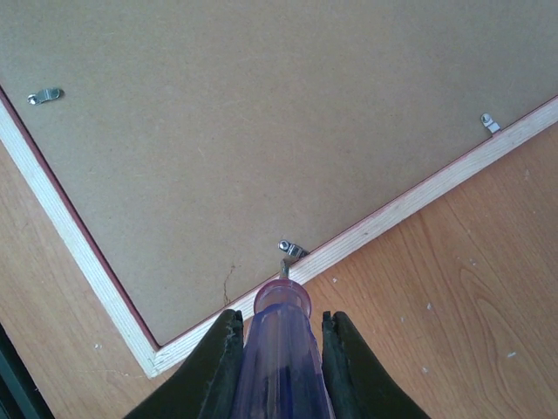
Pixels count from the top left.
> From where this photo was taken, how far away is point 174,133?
approx. 9.5 in
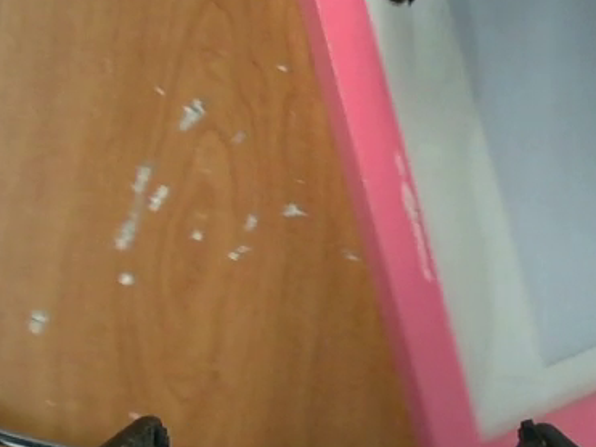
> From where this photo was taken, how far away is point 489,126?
approx. 11.0 in
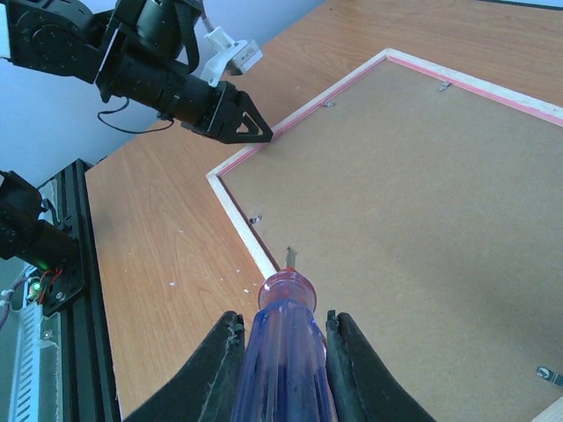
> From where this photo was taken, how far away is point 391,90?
approx. 18.5 in
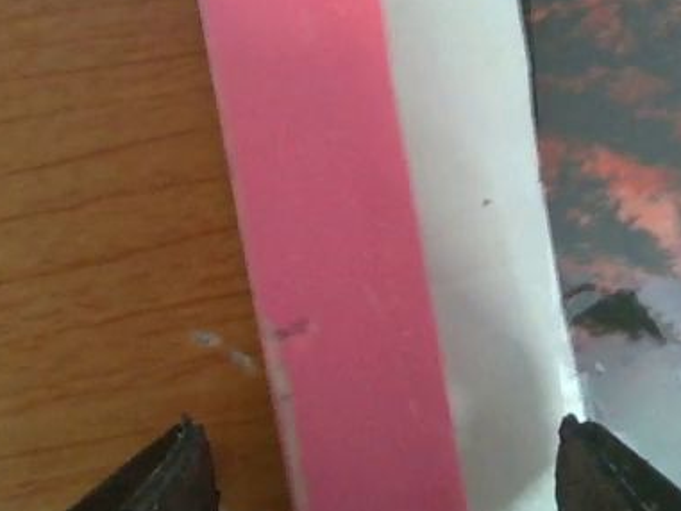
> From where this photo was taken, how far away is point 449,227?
approx. 4.0 in
